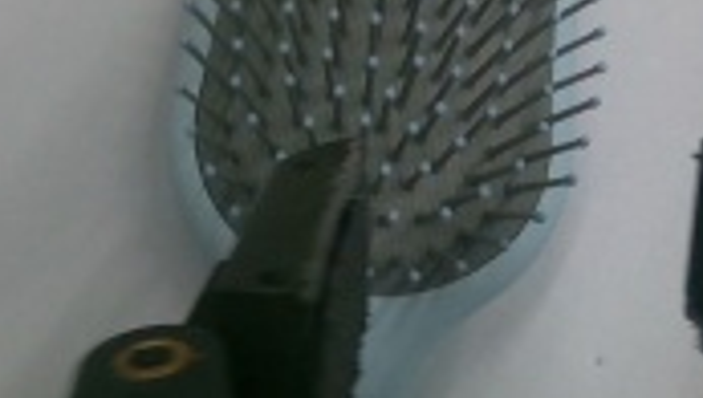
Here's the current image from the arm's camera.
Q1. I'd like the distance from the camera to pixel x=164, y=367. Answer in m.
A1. About 0.071 m.

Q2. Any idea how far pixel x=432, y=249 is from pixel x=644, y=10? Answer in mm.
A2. roughly 77 mm

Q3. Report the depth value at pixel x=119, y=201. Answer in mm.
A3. Close to 167 mm.

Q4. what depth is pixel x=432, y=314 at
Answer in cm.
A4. Depth: 15.9 cm.

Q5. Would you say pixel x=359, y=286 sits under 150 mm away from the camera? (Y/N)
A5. Y

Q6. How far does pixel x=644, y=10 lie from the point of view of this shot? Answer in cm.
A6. Roughly 18.5 cm.

